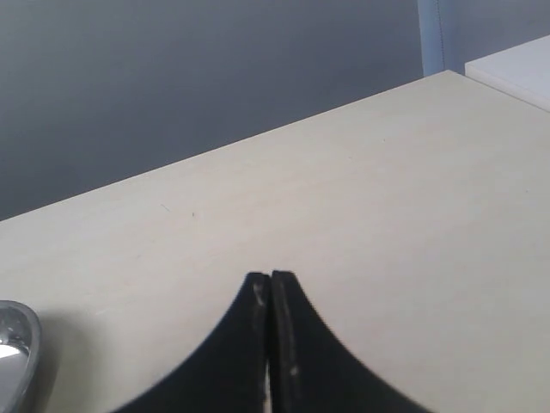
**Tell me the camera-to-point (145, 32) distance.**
roughly 32.5 inches

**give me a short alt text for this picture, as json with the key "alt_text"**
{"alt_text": "a robot gripper's view over a pale, mostly empty tabletop, with a silver metal object partly visible at the lower left and a grey surface behind"}

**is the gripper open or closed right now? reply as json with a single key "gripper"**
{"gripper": "closed"}

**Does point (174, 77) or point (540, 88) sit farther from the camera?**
point (174, 77)

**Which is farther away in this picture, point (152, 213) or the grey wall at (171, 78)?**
the grey wall at (171, 78)

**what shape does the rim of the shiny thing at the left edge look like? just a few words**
rounded, curved rim

